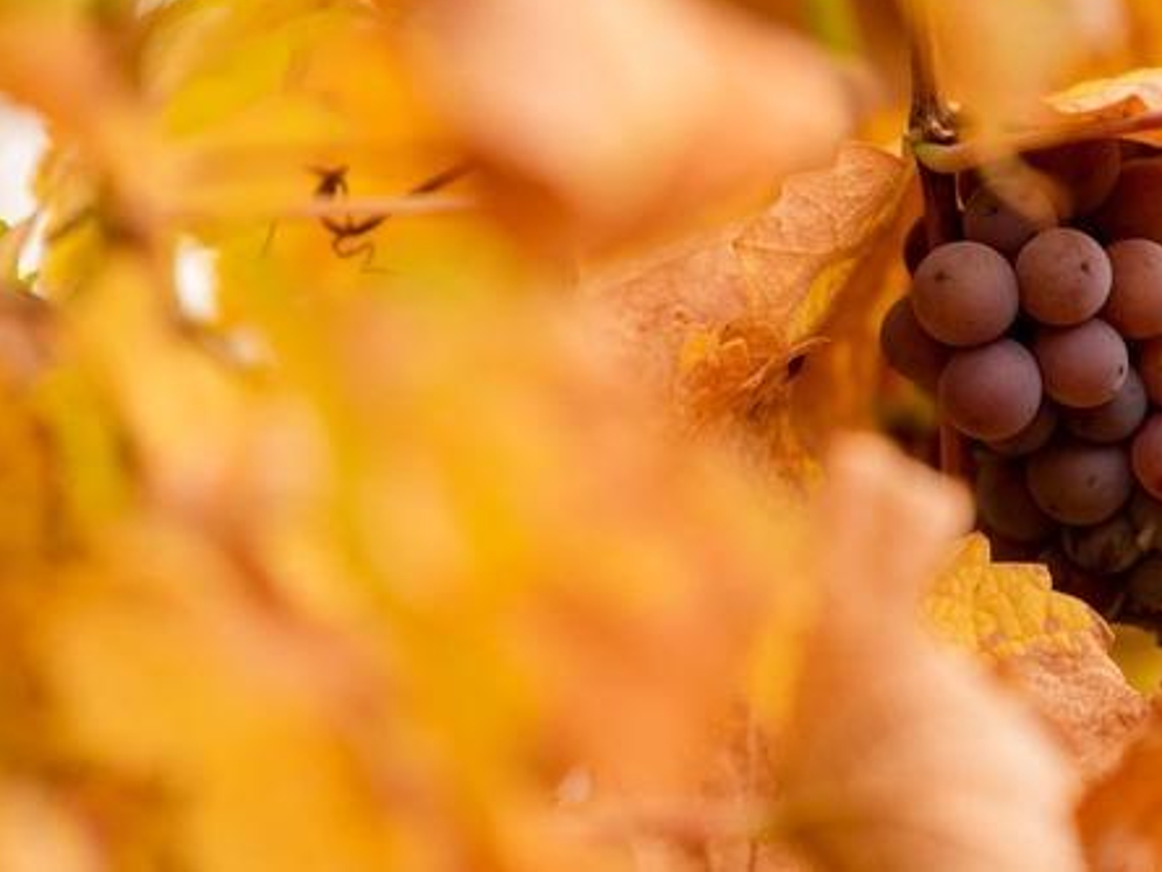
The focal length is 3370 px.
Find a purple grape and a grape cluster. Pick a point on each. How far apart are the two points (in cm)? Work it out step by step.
Purple grape: pixel (964, 293), depth ≈ 46.8 cm
Grape cluster: pixel (1111, 382), depth ≈ 47.9 cm
Difference in the image plane ≈ 2.5 cm
Depth difference = 47.9 - 46.8 = 1.1 cm
Total distance = √(difference in the image plane² + depth difference²) = √(2.5² + 1.1²) = 2.7 cm
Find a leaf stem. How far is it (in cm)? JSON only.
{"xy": [1103, 126], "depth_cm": 44.9}
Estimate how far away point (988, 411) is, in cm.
47.6
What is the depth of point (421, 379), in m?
0.289
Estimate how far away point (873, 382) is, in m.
0.537
